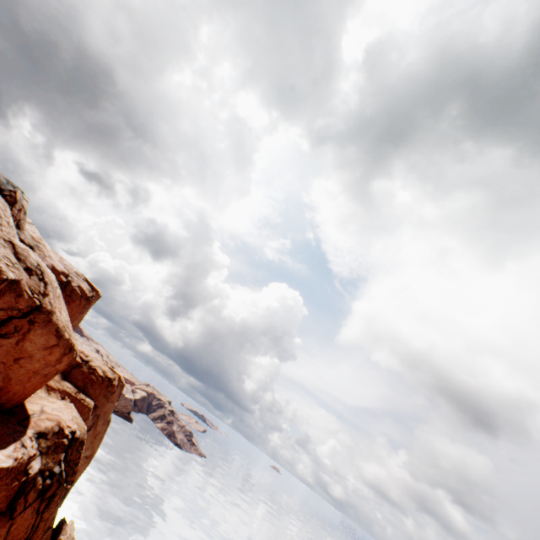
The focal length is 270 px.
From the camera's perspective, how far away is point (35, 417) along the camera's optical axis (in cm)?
2652

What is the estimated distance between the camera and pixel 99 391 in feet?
146

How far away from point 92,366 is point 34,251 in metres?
24.1

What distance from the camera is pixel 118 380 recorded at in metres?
50.2

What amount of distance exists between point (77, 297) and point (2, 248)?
1293 cm

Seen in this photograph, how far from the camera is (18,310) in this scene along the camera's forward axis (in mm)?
23859

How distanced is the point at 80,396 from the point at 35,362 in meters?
18.4

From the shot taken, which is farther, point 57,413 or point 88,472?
point 88,472

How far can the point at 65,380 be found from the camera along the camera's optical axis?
40.7 meters

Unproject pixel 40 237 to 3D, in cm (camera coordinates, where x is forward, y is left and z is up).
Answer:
(3272, 2786, 394)

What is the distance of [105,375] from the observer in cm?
4688

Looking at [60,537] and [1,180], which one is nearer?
[1,180]

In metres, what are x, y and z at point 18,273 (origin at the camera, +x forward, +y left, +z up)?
(23.92, 22.31, -0.34)

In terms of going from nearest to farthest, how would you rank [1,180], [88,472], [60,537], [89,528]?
1. [1,180]
2. [60,537]
3. [89,528]
4. [88,472]

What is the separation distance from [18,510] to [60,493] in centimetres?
468

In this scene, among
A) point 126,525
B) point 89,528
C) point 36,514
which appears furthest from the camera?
point 126,525

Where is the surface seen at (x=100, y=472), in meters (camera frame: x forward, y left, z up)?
(60.38, 37.83, -45.38)

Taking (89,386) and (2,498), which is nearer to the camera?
(2,498)

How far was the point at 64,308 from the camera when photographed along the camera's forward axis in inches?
1219

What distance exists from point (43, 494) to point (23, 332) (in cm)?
1440

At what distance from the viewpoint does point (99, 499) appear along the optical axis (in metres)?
51.6

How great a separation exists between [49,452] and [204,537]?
205 ft

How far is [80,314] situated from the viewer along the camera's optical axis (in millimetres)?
36938
